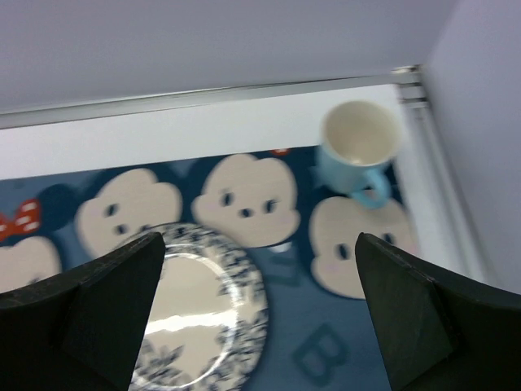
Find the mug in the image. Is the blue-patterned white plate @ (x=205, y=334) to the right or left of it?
Left
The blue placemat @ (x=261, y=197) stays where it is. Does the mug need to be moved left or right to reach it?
Left
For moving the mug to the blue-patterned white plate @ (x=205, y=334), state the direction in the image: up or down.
Down
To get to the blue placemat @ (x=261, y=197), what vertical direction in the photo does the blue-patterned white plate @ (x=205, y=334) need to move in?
Up
